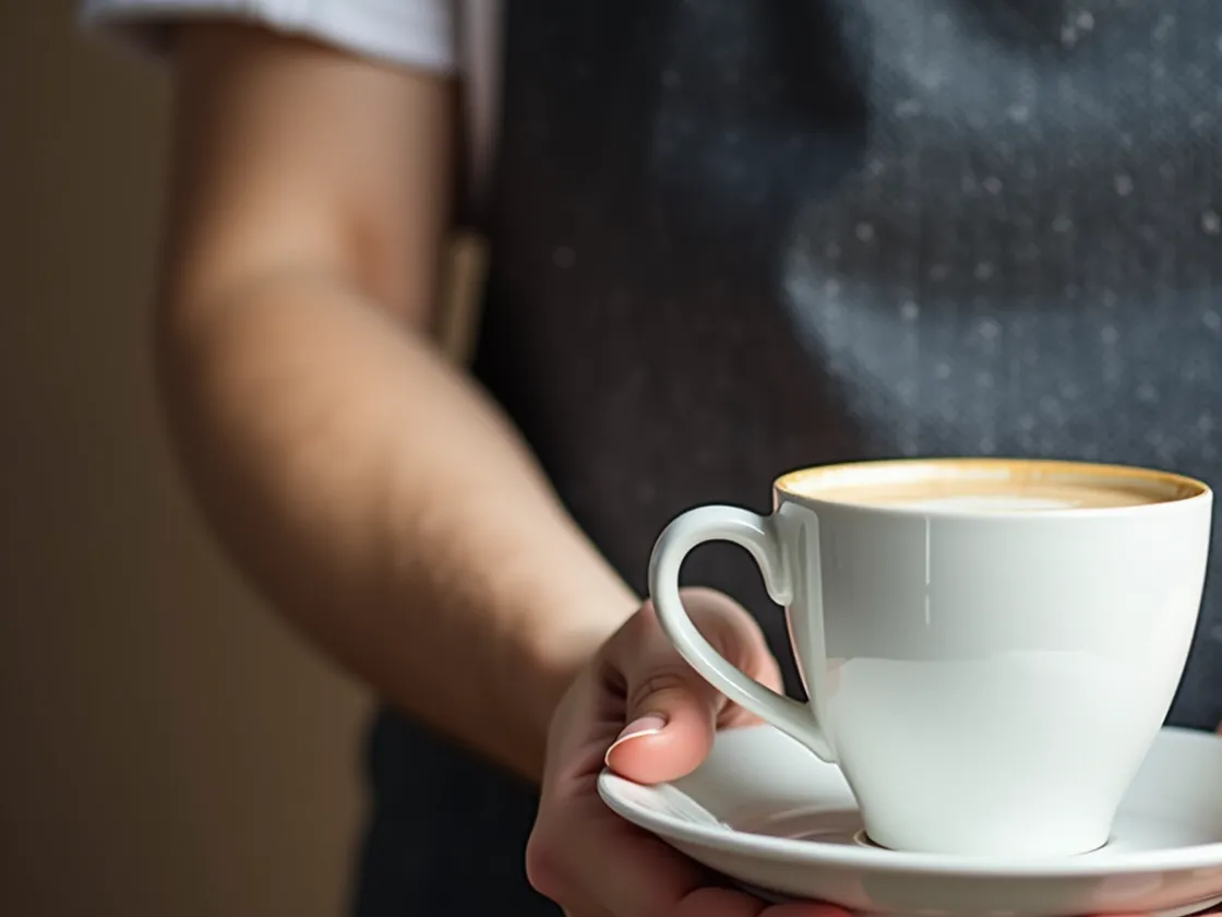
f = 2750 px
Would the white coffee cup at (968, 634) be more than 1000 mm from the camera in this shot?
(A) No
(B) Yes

(A)

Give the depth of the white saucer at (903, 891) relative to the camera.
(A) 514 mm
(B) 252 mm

(A)

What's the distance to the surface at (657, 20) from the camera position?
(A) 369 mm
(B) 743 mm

(B)

